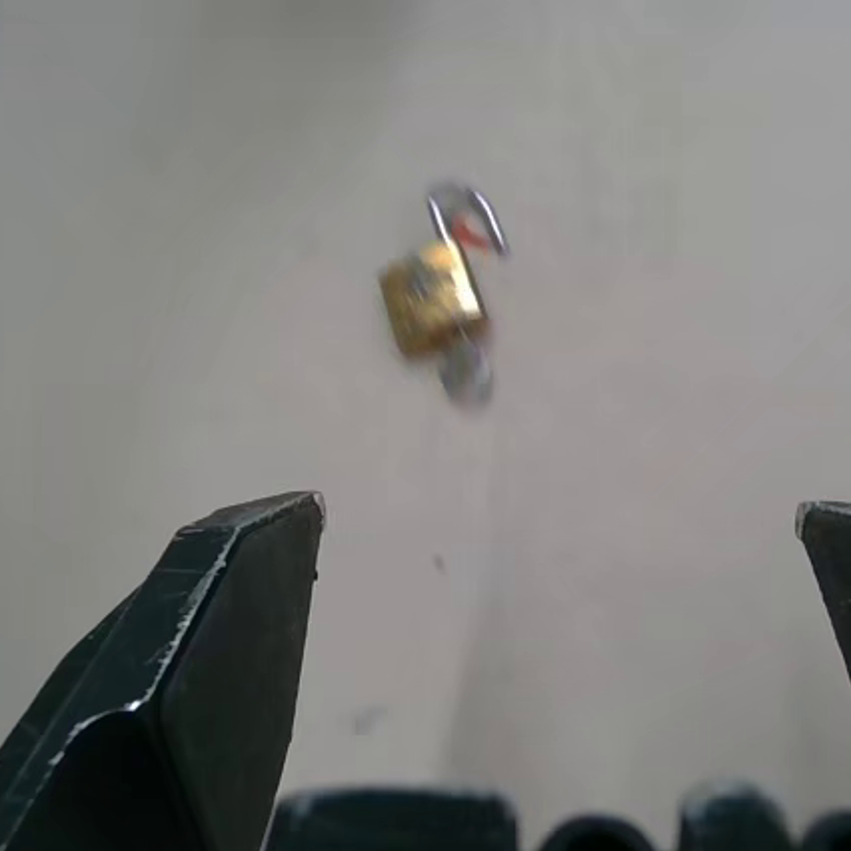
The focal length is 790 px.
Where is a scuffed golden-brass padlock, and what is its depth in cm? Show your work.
Position in the image: (438, 314)
Opposite edges: (379, 281), (478, 295)
Size in pixels = sqrt((478 - 379)^2 + (295 - 281)^2) = 100 px
Physical size ≈ 2.7 cm
Depth = focal length * physical size / size in pixels = 790 * 2.7 / 100 = 21.3 cm
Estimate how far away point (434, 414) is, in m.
0.196
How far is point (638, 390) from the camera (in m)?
0.195
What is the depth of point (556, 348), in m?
0.202
